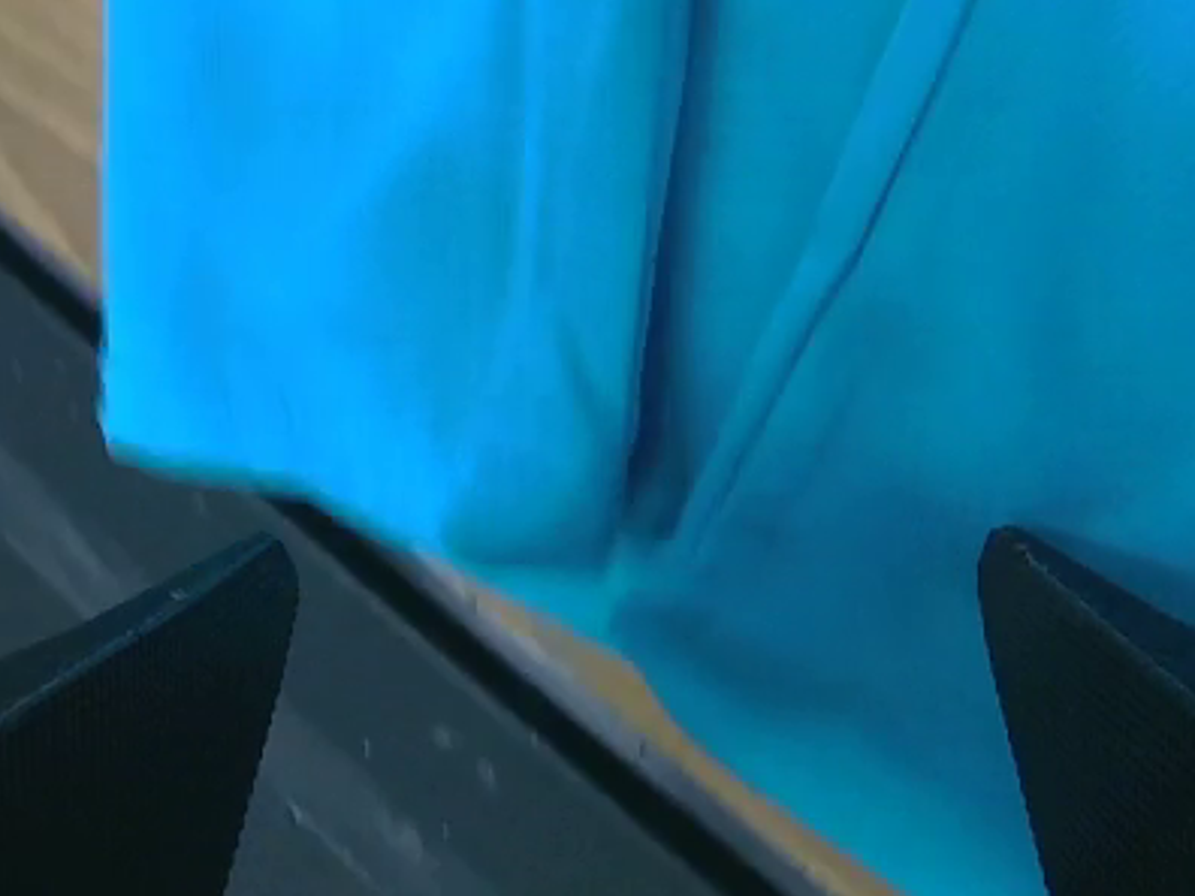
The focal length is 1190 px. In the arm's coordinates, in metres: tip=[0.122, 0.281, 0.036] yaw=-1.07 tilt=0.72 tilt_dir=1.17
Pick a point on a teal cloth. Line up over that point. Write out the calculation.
Teal cloth: at (740, 140)
Spot straight below the gripper: (708, 496)
Error right in the image ≈ 0.007 m
Error up in the image ≈ 0.050 m
Image right, in the arm's axes = (cos(yaw), sin(yaw)) = (cos(-1.07), sin(-1.07)) = (0.480, -0.877)
Image up, in the arm's axes = (-sin(yaw), cos(yaw)) = (0.877, 0.480)
Move = error right × image right + error up × image up = 0.007 × (0.480, -0.877) + 0.050 × (0.877, 0.480) = (0.047, 0.018) m
New position = tip + move = (0.122, 0.281) + (0.047, 0.018) = (0.169, 0.299) m
Length of the move = √(0.047² + 0.018²) = 0.050 m
Lined up to begin with (within 0.02 m)? 0.050 ≥ 0.02, so no
